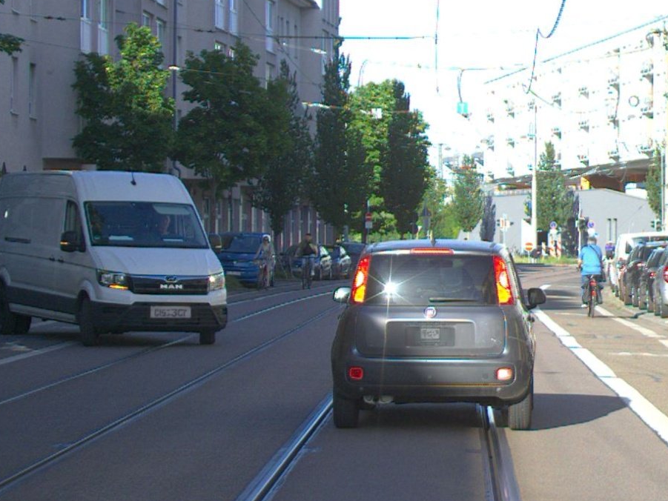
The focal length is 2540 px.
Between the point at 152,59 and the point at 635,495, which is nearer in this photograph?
the point at 635,495

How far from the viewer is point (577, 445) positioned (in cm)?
1911

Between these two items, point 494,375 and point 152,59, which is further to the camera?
point 152,59

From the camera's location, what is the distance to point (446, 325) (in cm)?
1948

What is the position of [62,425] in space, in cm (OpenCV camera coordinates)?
(-220, 141, 2079)

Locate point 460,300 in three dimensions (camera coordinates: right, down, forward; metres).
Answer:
(0.97, 0.38, 19.53)

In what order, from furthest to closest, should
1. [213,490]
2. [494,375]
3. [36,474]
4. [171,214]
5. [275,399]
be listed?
[171,214]
[275,399]
[494,375]
[36,474]
[213,490]

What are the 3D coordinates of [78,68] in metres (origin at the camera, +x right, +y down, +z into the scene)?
(-7.13, -5.06, 71.69)

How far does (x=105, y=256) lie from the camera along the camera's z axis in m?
37.1

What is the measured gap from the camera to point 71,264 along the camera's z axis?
127 feet

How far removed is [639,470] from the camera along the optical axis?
668 inches

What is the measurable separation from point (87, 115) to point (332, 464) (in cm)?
5527

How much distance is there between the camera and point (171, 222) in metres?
38.2

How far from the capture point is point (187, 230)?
125ft

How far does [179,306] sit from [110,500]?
21329mm

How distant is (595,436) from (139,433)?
11.7 feet

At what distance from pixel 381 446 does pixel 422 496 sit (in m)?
3.45

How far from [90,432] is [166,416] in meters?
1.82

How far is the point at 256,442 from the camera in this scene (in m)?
19.0

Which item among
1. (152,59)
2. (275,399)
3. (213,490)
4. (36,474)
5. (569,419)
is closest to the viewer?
(213,490)

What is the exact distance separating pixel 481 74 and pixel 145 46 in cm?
1281

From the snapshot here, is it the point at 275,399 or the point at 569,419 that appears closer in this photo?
the point at 569,419

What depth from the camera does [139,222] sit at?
126 feet
